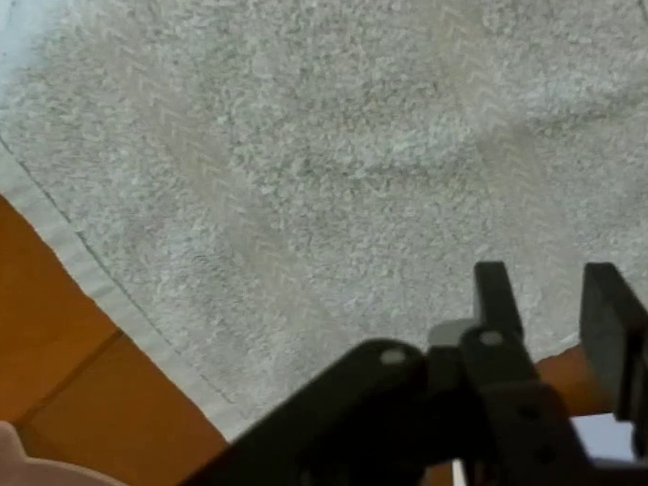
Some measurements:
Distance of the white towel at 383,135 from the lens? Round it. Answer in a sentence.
Measured from the camera, the white towel at 383,135 is 23 cm away.
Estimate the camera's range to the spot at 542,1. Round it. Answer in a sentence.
From the lens, the spot at 542,1 is about 20 cm away.
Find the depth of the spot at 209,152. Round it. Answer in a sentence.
The picture puts the spot at 209,152 at a depth of 24 cm.
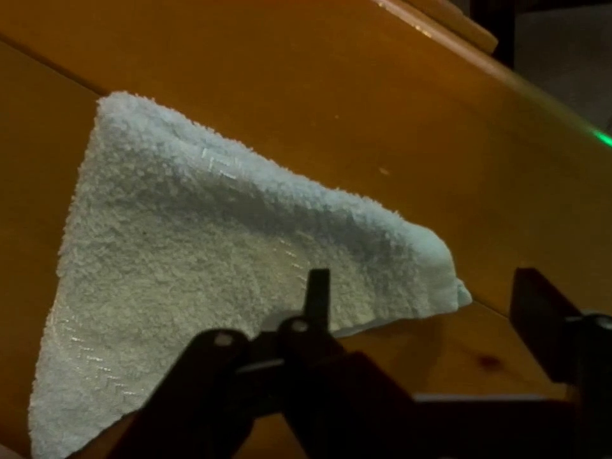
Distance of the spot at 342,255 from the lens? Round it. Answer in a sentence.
Measured from the camera, the spot at 342,255 is 19 cm away.
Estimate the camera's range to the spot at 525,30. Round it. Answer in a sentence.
From the lens, the spot at 525,30 is about 104 cm away.
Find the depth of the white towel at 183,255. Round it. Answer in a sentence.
The picture puts the white towel at 183,255 at a depth of 21 cm.
